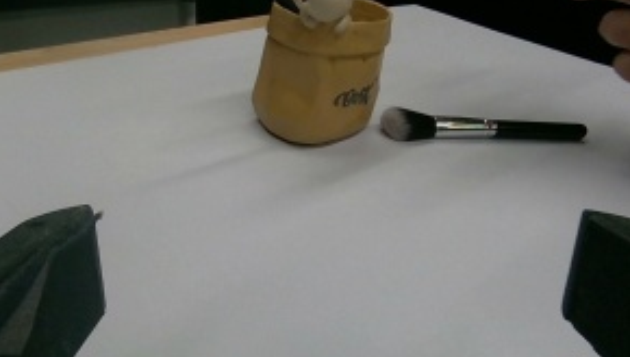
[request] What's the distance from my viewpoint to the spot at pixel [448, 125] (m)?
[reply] 0.332 m
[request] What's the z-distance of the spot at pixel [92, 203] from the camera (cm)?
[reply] 23.0 cm
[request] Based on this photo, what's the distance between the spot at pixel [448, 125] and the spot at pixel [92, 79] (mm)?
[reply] 265 mm
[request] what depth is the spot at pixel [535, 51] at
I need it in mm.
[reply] 547 mm
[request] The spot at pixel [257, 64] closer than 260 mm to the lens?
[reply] Nope
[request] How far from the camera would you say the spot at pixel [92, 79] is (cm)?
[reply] 35.4 cm
